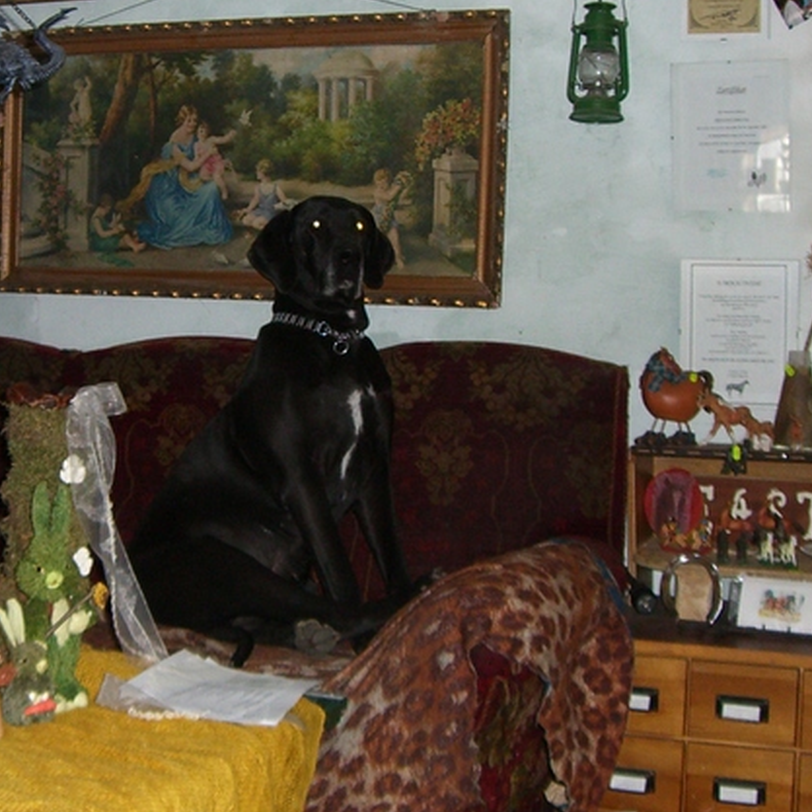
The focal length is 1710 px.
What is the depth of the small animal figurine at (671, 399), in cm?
348.4
